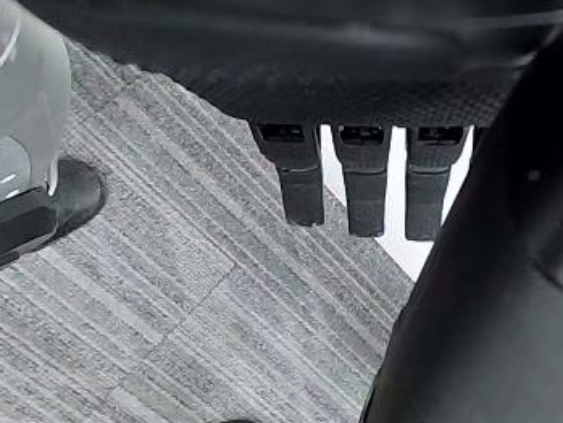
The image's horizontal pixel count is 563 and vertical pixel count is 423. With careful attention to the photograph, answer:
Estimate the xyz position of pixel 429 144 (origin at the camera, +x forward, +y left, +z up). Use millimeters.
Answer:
(119, -37, 17)

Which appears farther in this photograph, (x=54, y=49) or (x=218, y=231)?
(x=218, y=231)

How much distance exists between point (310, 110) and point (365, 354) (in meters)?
0.58

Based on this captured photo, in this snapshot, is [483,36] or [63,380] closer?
[483,36]

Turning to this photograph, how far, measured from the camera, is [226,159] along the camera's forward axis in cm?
60.6

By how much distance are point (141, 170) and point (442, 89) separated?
0.54 metres

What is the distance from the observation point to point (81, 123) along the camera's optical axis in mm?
580

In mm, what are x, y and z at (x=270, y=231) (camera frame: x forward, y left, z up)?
(607, 12, -25)

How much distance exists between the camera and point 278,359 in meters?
0.59

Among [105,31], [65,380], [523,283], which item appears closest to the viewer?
[523,283]

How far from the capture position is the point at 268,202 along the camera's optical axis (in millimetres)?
610

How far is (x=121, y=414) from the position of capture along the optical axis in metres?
0.56

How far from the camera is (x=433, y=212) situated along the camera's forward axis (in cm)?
15.2

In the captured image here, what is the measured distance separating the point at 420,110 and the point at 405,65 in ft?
0.08

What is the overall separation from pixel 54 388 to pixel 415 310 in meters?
0.58

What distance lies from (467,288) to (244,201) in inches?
22.30

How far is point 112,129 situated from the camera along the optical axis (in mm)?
585

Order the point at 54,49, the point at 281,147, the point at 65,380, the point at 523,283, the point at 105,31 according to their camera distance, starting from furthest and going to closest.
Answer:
the point at 65,380 > the point at 54,49 > the point at 281,147 > the point at 105,31 > the point at 523,283

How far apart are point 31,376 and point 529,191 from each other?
60.5 cm

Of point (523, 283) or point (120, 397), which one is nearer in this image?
point (523, 283)

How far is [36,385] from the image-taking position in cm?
54.8

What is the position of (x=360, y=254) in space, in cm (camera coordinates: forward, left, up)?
(62.8, -10.4, -5.5)

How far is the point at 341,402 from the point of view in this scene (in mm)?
603
